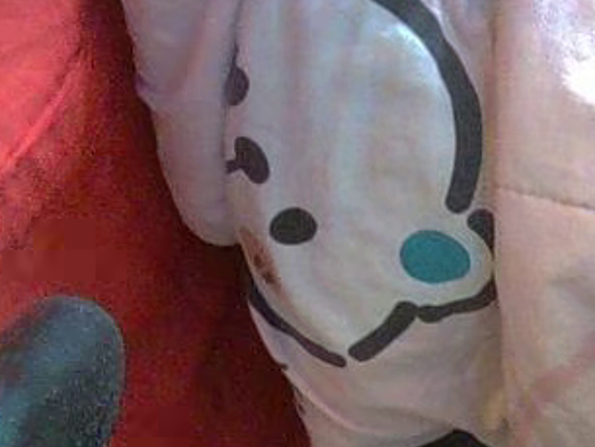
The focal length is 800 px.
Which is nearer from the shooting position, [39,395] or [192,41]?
[39,395]

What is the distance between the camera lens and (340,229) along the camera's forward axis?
1.107 ft

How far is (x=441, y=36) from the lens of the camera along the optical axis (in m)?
0.294

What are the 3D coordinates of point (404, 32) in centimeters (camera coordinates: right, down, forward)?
(3.9, -6.9, 29.6)

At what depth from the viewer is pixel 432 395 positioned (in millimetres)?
376

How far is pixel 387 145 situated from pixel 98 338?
230 millimetres

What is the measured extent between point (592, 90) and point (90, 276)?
0.224 metres

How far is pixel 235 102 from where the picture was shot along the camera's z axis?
13.18 inches

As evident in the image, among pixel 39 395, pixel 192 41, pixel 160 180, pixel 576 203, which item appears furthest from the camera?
pixel 160 180

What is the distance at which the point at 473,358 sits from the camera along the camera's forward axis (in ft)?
1.159

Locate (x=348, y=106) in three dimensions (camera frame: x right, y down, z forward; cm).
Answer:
(1.9, -4.4, 31.1)

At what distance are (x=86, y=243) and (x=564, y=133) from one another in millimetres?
205

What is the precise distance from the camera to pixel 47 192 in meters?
0.318

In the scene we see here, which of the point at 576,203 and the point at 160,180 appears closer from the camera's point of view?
the point at 576,203

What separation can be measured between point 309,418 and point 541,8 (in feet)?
0.801

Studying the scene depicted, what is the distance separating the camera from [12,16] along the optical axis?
277 millimetres

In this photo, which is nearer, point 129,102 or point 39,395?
point 39,395

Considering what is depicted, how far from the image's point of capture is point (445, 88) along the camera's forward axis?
0.974ft

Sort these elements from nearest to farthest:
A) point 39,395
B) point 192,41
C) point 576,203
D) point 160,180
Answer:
point 39,395, point 576,203, point 192,41, point 160,180

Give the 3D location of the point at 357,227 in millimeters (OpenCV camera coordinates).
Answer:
(25, 2, 333)

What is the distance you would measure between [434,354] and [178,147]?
0.150 metres

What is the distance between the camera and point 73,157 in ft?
1.079

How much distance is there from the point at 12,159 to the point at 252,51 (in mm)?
99
